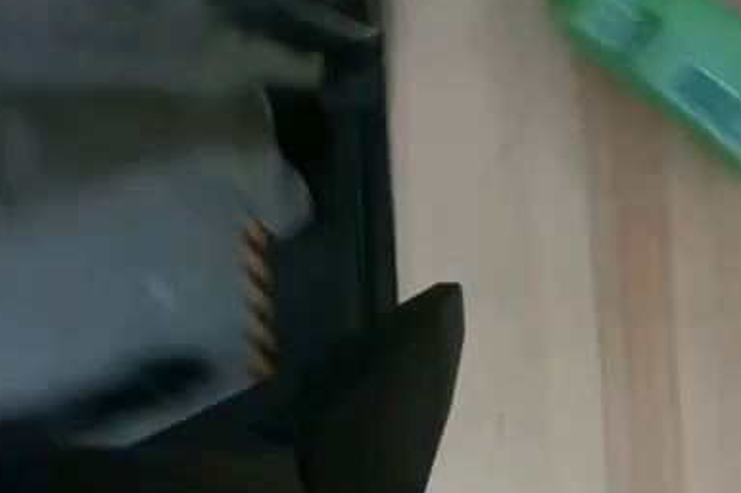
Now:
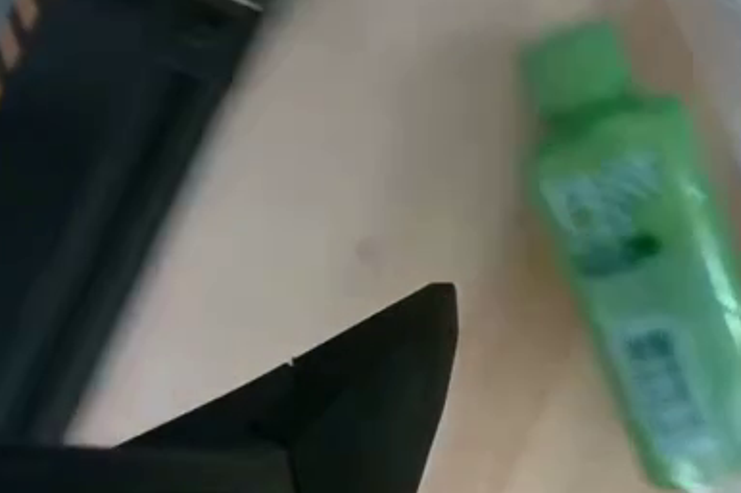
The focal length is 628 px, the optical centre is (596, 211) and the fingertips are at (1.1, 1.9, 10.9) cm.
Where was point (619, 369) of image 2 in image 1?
[682, 109]
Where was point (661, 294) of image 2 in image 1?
[676, 44]
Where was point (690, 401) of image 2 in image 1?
[730, 97]
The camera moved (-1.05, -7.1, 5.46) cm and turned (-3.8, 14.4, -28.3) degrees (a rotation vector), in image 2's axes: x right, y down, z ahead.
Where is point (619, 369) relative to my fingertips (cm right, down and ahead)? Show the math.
Match in image 1: (682, 109)
Lens distortion: small
With the camera's turn undone = (682, 109) rotated by (3.8, -14.4, 28.3) degrees = (578, 84)
Disparity in y = 84 - 369 = -285 px
Pixels from centre = 84 - 211 = -127 px
Depth = (focal length * move down - pixels from centre * move ahead) / disparity = (628 * (-7.1) - (-127) * 5.46) / (-285) = (-4458.8 - (-693.42)) / (-285) = -3765.38 / (-285) = 13.2 cm
Right of the camera = (x - centre x) * depth / focal length = (619 - 596) * 13.2 / 628 = 0.5 cm
Down from the camera = (y - centre y) * depth / focal length = (369 - 211) * 13.2 / 628 = 3.3 cm
From the fingertips = (right, down, depth) - fingertips = (0.5, 3.3, 13.2) - (1.1, 1.9, 10.9) = (-0.6, 1.4, 2.3) cm
Between the fingers? no
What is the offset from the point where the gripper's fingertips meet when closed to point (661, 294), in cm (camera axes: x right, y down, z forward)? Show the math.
Match in image 1: (676, 44)
Lens distortion: small
With the camera's turn undone = (676, 44) rotated by (3.8, -14.4, 28.3) degrees = (604, 23)
Disparity in y = 23 - 294 = -271 px
Pixels from centre = 23 - 211 = -188 px
Depth = (focal length * move down - pixels from centre * move ahead) / disparity = (628 * (-7.1) - (-188) * 5.46) / (-271) = (-4458.8 - (-1026.48)) / (-271) = -3432.32 / (-271) = 12.7 cm
Right of the camera = (x - centre x) * depth / focal length = (661 - 596) * 12.7 / 628 = 1.3 cm
Down from the camera = (y - centre y) * depth / focal length = (294 - 211) * 12.7 / 628 = 1.7 cm
From the fingertips = (right, down, depth) - fingertips = (1.3, 1.7, 12.7) - (1.1, 1.9, 10.9) = (0.2, -0.2, 1.8) cm
Between the fingers? no
